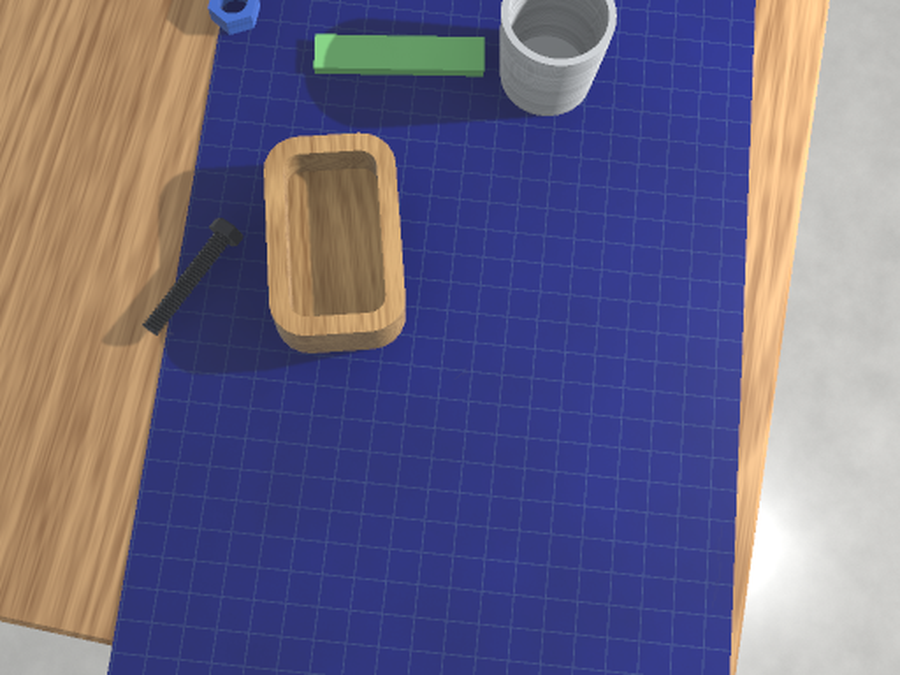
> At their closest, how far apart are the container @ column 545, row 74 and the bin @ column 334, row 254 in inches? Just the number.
2.4
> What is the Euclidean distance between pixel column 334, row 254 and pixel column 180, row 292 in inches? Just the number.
2.5
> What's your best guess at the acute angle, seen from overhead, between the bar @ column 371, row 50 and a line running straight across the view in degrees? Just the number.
0
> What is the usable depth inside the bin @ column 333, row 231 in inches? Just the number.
0.7
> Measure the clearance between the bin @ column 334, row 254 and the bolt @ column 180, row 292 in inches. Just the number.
0.4
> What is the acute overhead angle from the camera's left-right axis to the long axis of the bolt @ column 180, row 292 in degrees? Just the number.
56
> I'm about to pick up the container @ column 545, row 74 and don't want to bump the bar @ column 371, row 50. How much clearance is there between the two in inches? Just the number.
0.3
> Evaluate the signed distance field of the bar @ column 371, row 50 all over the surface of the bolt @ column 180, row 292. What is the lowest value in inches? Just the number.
3.1
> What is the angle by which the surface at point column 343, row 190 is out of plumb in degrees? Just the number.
90
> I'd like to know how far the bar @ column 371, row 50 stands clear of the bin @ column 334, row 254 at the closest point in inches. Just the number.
1.6
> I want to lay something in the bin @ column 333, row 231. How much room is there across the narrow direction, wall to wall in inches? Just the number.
1.5
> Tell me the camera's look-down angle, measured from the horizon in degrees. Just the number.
74
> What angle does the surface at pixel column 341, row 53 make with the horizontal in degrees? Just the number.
0
